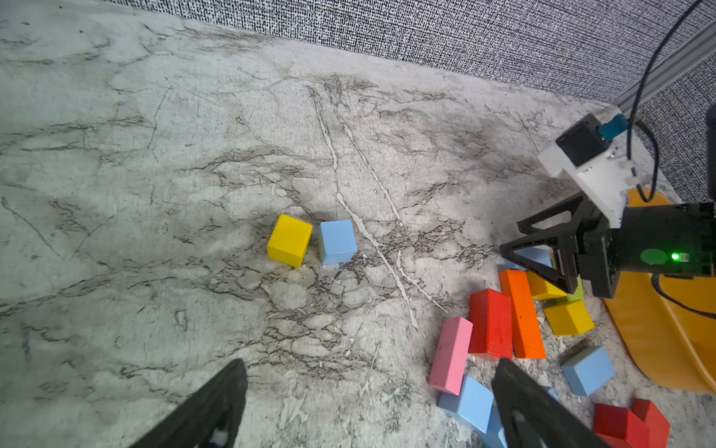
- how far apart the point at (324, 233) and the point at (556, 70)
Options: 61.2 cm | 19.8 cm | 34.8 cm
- 61.2 cm
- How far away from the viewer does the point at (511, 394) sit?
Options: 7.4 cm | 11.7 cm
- 7.4 cm
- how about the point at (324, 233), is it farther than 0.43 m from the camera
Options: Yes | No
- No
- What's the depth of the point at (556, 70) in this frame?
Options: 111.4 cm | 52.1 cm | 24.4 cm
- 52.1 cm
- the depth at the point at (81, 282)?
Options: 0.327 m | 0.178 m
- 0.178 m
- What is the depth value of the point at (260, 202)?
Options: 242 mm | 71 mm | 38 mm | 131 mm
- 242 mm
